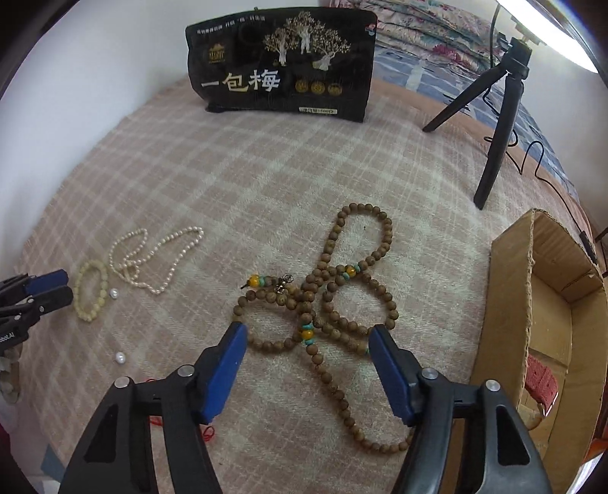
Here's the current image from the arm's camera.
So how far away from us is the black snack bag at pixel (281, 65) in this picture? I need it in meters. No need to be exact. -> 0.20 m
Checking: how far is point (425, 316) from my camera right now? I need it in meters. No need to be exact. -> 0.14 m
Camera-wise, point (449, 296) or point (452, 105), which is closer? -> point (449, 296)
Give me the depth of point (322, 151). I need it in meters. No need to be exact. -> 0.21 m
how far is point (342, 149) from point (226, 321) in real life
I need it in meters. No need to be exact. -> 0.19 m
